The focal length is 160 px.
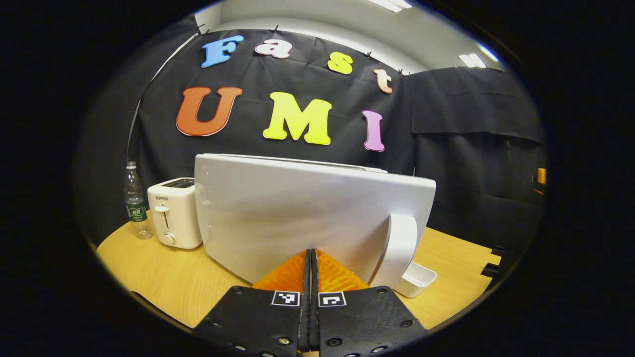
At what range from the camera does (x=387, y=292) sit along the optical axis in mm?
62

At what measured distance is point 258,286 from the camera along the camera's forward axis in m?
0.078

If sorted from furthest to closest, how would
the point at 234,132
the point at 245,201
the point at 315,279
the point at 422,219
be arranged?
the point at 234,132 > the point at 245,201 > the point at 422,219 > the point at 315,279

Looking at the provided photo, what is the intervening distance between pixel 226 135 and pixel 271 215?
0.607 meters

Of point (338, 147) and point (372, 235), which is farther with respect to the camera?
point (338, 147)

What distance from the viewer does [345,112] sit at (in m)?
0.789

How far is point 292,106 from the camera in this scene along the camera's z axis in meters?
0.692

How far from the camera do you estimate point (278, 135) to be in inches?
26.81

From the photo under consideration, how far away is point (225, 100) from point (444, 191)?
4.733 feet

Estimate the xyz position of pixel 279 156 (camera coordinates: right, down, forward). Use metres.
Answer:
(-0.161, -0.122, 0.691)

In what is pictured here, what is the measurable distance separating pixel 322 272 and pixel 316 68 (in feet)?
3.395

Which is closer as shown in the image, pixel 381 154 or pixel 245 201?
pixel 245 201

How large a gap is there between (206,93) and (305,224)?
798 millimetres

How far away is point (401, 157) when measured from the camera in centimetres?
93.8

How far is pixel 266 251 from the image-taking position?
170 mm

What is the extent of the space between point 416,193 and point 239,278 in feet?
1.035

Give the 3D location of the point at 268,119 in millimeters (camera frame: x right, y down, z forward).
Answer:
(-217, -318, 656)

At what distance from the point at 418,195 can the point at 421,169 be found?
106.4 centimetres

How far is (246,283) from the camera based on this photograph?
0.676 feet

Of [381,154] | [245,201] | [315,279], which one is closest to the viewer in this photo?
[315,279]

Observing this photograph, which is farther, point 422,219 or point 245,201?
point 245,201

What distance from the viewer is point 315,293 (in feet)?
0.238

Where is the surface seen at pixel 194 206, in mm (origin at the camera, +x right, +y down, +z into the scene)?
(-259, 62, 262)
